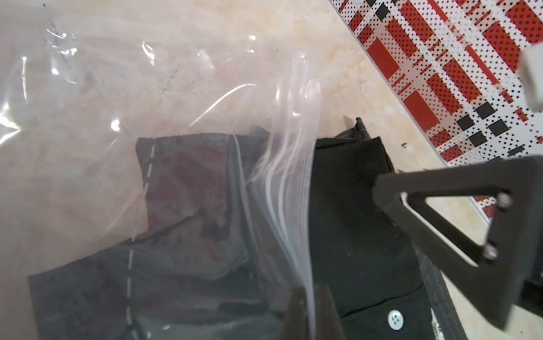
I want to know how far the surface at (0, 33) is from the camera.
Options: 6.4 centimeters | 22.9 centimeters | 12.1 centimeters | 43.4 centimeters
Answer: 22.9 centimeters
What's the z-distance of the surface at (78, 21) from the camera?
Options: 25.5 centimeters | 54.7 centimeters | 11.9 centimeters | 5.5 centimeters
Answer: 25.5 centimeters
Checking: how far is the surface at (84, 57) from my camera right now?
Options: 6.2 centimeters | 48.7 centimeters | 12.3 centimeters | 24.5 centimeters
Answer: 24.5 centimeters
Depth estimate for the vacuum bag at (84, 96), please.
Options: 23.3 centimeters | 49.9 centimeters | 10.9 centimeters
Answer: 23.3 centimeters
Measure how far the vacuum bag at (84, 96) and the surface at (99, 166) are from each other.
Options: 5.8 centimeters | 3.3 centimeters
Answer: 5.8 centimeters
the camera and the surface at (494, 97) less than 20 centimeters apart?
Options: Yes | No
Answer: No
